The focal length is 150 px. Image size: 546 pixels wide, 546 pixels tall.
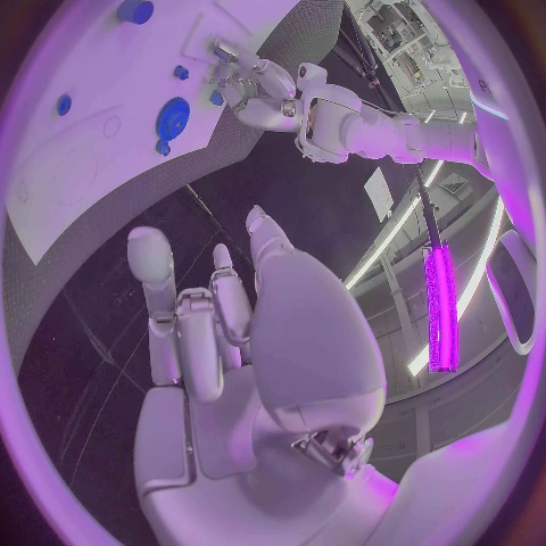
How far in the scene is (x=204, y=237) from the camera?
0.899 metres

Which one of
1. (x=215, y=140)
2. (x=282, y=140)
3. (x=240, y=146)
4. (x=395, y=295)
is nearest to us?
(x=215, y=140)

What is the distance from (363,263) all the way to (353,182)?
1563 mm

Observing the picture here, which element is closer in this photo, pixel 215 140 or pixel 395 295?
pixel 215 140

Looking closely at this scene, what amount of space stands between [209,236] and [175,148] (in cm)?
72.8

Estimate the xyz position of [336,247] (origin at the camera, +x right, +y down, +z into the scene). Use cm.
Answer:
(51.9, -15.5, 110.2)

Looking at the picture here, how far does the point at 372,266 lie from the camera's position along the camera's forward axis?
90.45 inches

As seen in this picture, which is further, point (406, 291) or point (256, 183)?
point (406, 291)

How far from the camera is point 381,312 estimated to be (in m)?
2.233

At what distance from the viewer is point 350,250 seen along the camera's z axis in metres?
1.117

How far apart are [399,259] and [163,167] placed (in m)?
3.456

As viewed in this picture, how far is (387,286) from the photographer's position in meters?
2.150

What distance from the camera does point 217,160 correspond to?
0.452m

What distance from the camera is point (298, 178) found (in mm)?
909

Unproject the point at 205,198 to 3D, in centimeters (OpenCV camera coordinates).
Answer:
(-42.1, -39.9, 93.6)

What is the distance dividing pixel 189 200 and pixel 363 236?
4.233 ft

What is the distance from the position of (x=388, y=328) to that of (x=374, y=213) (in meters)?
2.068

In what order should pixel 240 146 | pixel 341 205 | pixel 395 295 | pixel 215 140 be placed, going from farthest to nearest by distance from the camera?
pixel 395 295 → pixel 341 205 → pixel 240 146 → pixel 215 140

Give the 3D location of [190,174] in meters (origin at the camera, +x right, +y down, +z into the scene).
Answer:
(-0.215, -0.218, 0.361)

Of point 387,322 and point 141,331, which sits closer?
point 141,331

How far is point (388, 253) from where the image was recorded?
2362 mm

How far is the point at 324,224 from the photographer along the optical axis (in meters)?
1.034

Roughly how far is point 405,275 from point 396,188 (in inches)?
77.38
